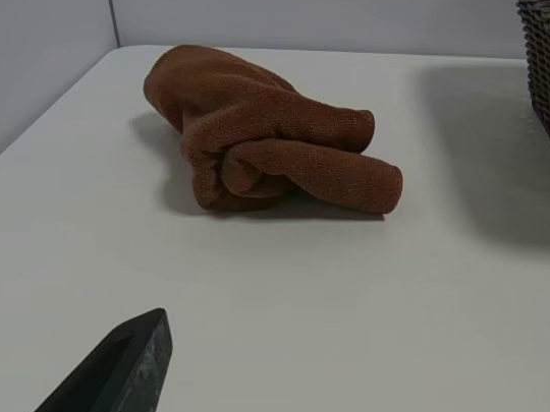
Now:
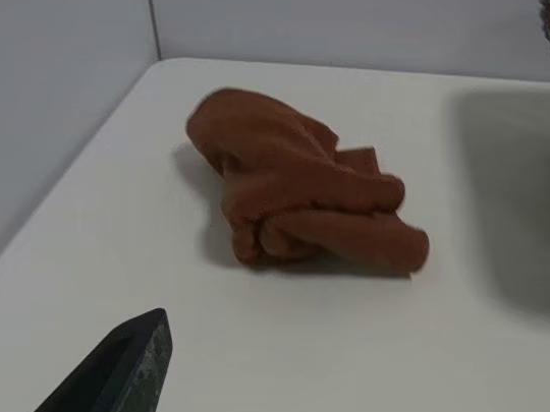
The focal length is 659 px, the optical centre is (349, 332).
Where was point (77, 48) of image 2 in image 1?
[29, 16]
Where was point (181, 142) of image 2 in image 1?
[140, 111]
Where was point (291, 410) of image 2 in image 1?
[259, 341]
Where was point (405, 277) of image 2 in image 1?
[381, 218]
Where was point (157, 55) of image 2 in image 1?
[116, 44]
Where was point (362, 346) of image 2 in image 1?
[334, 281]
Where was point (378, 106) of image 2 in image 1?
[344, 79]
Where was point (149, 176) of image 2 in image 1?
[105, 140]
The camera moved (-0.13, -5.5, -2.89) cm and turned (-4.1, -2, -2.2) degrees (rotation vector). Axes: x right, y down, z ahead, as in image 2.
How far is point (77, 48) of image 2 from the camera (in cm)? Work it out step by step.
Match in image 1: (29, 16)
Lens distortion: small
Without the rotation = (29, 16) rotated by (4.1, 2, 2.2) degrees = (59, -51)
Shift in y = -51 - 48 = -99 px
Pixels from centre = -51 - 332 = -383 px
Depth = (focal length * move down - pixels from centre * move ahead) / shift = (659 * (-5.5) - (-383) * (-2.89)) / (-99) = (-3624.5 - 1106.87) / (-99) = -4731.37 / (-99) = 47.8 cm
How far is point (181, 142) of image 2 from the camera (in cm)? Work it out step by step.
Match in image 1: (140, 111)
Lens distortion: small
Without the rotation = (140, 111) rotated by (4.1, 2, 2.2) degrees = (169, 52)
Shift in y = 52 - 142 = -90 px
Pixels from centre = 52 - 332 = -280 px
Depth = (focal length * move down - pixels from centre * move ahead) / shift = (659 * (-5.5) - (-280) * (-2.89)) / (-90) = (-3624.5 - 809.2) / (-90) = -4433.7 / (-90) = 49.3 cm
